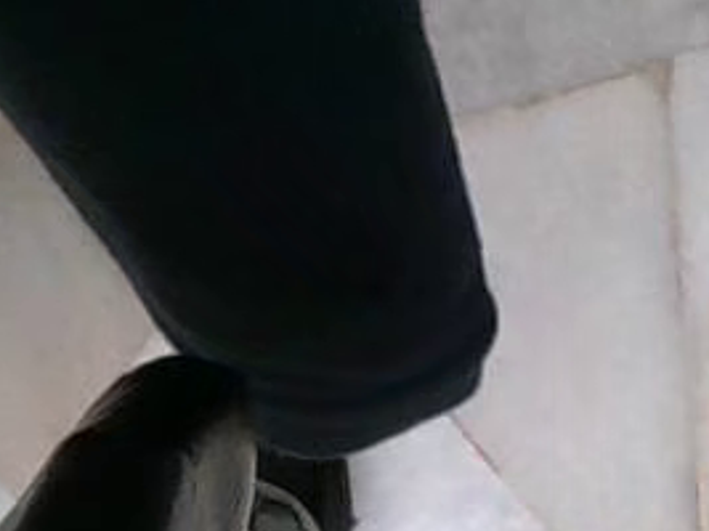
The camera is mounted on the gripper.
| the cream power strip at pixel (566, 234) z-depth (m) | cream power strip not found |
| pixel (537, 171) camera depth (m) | 0.62 |
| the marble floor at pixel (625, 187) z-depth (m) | 0.62 |
